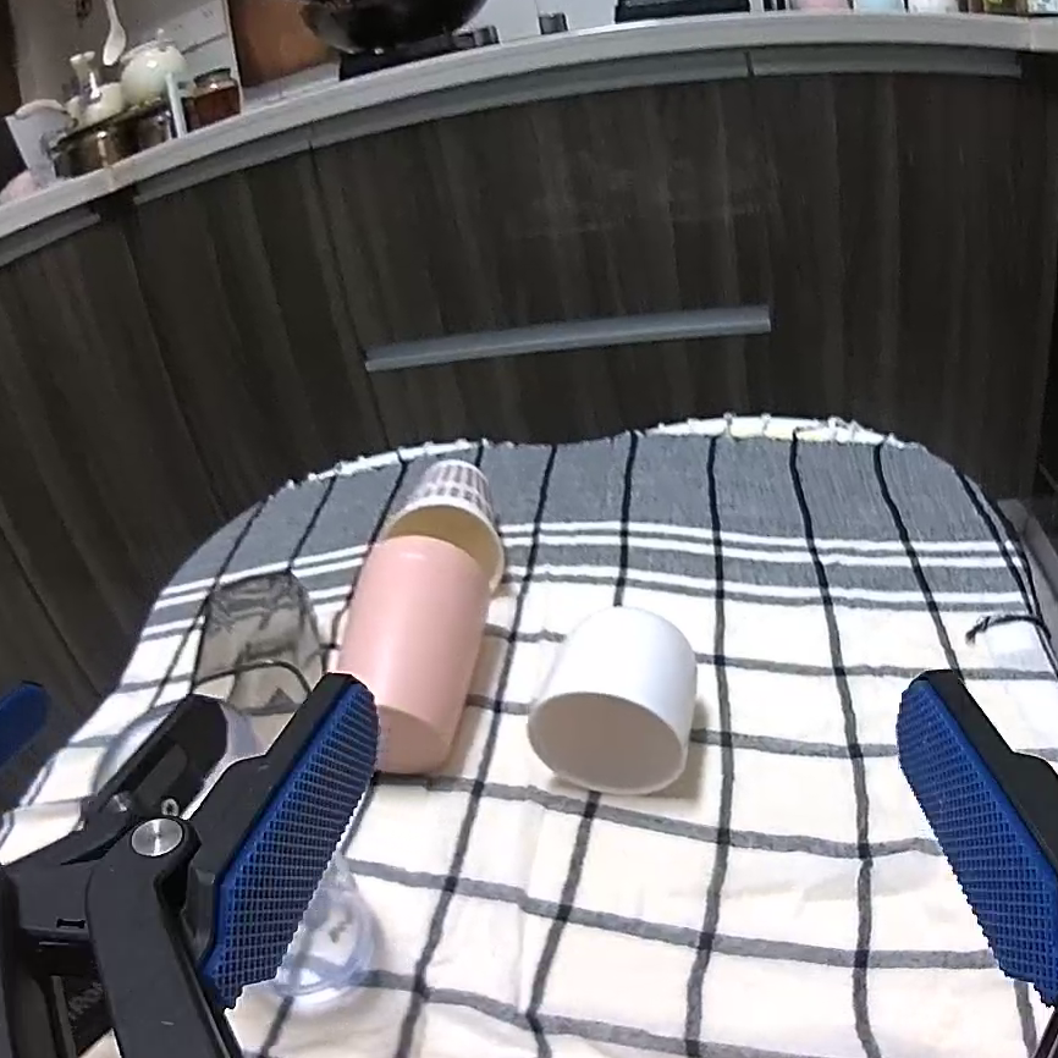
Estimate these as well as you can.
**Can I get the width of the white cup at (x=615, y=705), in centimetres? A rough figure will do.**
6 cm

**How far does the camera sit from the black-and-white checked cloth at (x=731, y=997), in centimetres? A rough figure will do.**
22 cm

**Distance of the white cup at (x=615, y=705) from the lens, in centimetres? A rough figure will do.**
29 cm

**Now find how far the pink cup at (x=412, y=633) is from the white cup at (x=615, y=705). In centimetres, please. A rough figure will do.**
11 cm

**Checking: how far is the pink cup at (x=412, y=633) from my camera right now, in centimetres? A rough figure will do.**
34 cm

